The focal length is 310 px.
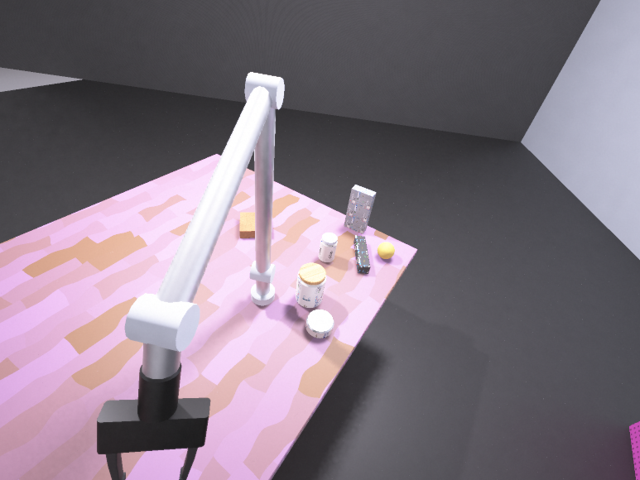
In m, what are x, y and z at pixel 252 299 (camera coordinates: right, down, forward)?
(-0.217, 0.189, 0.999)

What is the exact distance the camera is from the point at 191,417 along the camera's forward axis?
436 mm

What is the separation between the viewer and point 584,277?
2.227 m

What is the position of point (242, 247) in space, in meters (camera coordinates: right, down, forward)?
(-0.294, 0.030, 1.183)

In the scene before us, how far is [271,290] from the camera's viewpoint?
100.5 centimetres

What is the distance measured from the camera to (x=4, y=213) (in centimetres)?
202.5

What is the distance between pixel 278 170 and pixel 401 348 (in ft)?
6.209

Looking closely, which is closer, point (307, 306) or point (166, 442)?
point (166, 442)

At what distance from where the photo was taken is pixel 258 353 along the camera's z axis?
877 millimetres

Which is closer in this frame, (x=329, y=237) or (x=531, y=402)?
(x=329, y=237)

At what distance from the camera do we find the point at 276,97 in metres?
0.604

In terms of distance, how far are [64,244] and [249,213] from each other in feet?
2.115

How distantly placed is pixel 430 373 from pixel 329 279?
2.769ft

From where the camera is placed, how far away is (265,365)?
854 mm

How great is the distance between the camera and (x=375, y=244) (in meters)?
1.289

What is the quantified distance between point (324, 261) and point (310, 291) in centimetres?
23.2

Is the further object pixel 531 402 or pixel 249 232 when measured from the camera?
pixel 531 402
